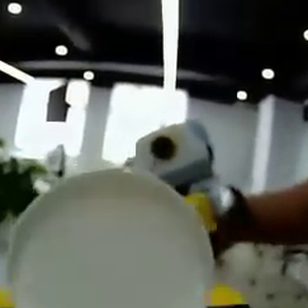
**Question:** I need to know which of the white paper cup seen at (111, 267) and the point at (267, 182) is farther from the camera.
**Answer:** the point at (267, 182)

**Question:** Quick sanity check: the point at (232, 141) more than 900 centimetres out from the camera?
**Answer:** no

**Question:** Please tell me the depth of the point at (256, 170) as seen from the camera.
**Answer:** 520 centimetres

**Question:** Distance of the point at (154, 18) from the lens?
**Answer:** 320 centimetres

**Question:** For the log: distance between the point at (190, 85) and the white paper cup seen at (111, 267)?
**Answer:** 577 centimetres

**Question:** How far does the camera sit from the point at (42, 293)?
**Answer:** 7 centimetres

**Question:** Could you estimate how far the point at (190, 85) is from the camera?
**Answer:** 559 centimetres

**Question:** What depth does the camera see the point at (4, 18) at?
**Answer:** 320 centimetres

